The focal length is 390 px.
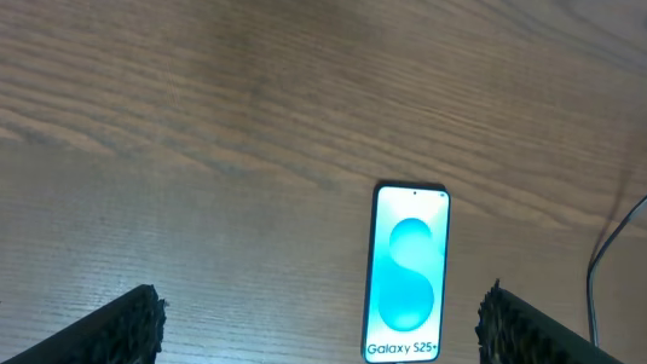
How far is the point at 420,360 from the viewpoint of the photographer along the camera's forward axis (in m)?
0.356

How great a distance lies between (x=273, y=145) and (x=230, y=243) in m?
0.087

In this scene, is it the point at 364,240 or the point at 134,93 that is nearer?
the point at 134,93

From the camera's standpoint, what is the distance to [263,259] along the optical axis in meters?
0.324

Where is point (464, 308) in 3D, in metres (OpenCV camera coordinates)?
(0.137, 0.122, 0.381)

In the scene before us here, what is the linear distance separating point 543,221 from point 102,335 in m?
0.432

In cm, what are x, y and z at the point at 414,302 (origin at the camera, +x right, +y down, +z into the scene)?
(8.1, 10.8, 35.3)

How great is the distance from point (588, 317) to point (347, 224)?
0.985 feet

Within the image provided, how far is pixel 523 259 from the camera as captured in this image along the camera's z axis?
15.80 inches

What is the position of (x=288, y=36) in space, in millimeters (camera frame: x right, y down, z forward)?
(-30, -123, 330)

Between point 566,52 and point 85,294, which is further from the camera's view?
point 566,52

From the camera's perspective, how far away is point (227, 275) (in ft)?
1.037

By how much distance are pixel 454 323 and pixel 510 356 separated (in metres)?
0.321

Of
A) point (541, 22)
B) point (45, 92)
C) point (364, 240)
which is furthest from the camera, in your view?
point (541, 22)

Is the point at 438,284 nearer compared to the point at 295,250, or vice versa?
the point at 295,250

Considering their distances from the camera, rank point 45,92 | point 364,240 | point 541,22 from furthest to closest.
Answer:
point 541,22, point 364,240, point 45,92

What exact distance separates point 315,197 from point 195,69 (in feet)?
0.466

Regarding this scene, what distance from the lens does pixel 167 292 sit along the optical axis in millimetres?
303

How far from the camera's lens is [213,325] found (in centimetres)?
31.3

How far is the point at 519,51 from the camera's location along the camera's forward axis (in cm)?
40.1

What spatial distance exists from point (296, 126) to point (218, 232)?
0.355ft

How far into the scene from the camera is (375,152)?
0.353 meters

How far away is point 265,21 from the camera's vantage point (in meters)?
0.324
